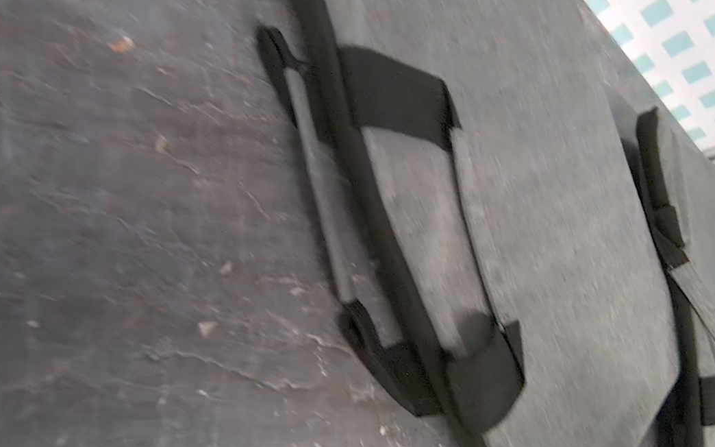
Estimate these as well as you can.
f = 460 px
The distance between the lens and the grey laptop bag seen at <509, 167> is 27.7 centimetres.
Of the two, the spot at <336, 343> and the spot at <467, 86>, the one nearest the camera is the spot at <336, 343>.
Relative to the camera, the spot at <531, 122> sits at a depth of 30.3 centimetres.
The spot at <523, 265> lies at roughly 26.5 centimetres from the camera.
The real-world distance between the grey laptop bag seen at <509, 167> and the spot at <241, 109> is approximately 15.7 centimetres.
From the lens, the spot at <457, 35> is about 27.4 centimetres away.
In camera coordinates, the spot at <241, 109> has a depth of 22.7 centimetres.
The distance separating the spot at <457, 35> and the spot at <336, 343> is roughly 18.1 centimetres.
